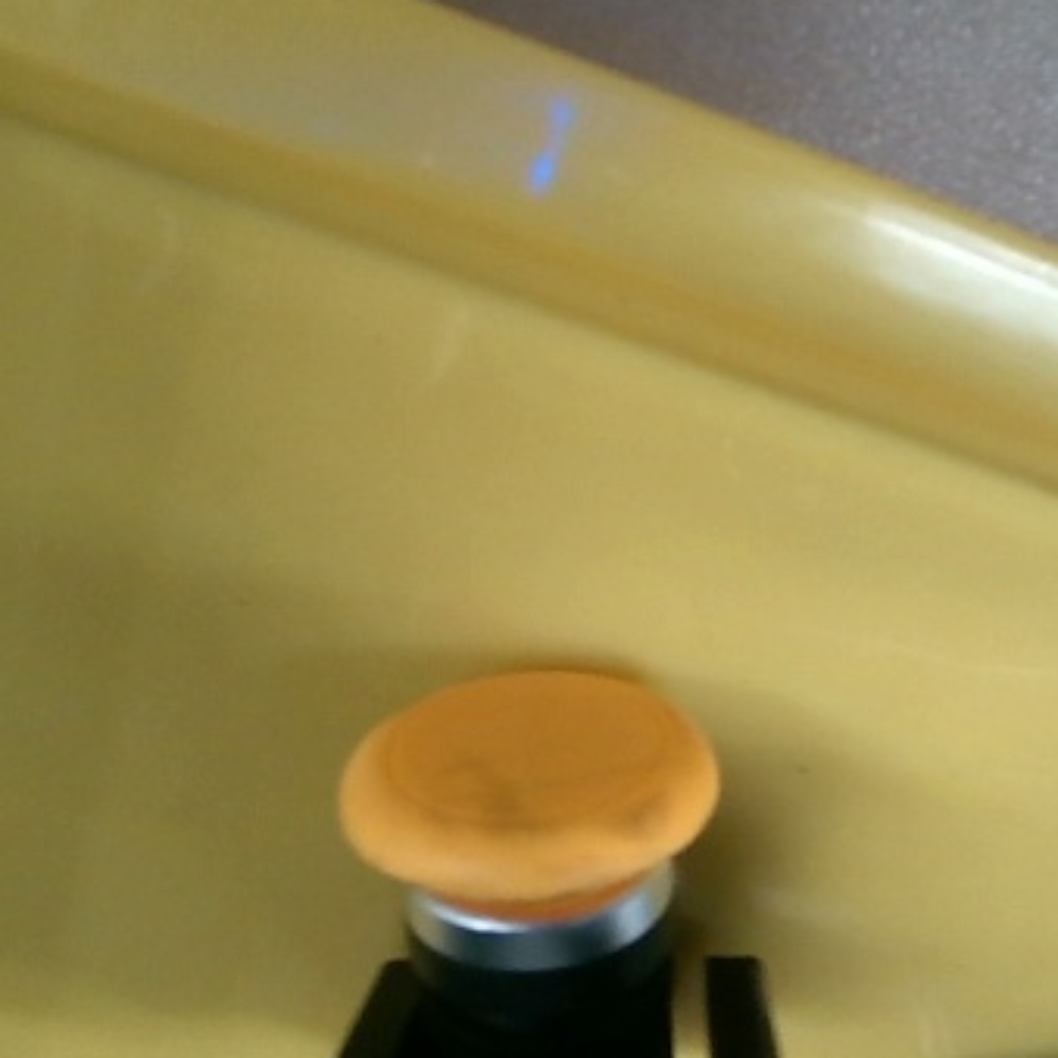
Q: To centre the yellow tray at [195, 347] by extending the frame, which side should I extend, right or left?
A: Left
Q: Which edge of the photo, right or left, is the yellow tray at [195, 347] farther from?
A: Right
